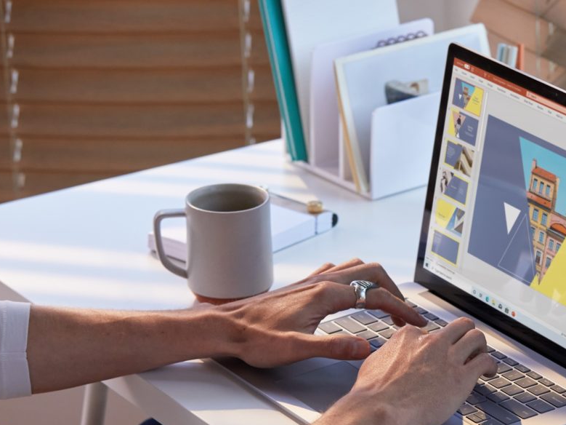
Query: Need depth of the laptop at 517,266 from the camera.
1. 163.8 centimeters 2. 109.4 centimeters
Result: 1. 163.8 centimeters
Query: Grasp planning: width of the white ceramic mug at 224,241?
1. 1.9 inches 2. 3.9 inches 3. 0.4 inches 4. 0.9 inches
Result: 2. 3.9 inches
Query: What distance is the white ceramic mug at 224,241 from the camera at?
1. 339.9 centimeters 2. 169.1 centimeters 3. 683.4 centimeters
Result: 2. 169.1 centimeters
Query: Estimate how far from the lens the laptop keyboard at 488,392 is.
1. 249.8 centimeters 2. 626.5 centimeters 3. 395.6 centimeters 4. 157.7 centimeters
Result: 4. 157.7 centimeters
